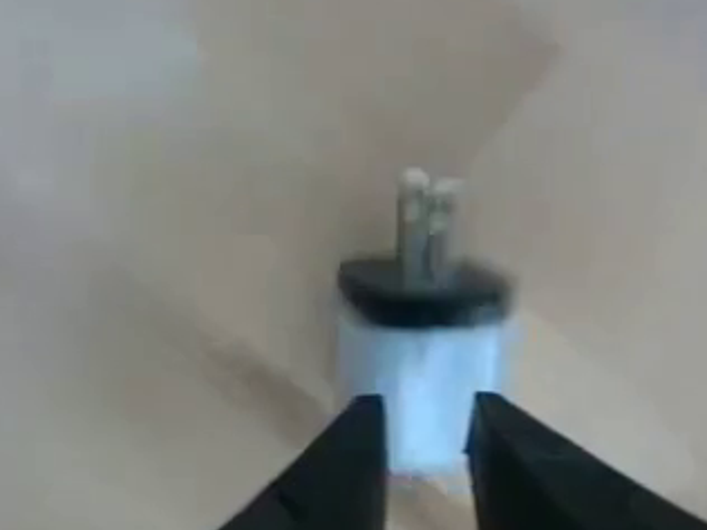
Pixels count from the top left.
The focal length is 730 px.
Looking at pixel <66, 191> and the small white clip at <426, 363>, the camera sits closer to the small white clip at <426, 363>.
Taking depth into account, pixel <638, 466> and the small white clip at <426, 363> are 7.3cm apart.
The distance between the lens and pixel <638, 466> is 16.5cm.
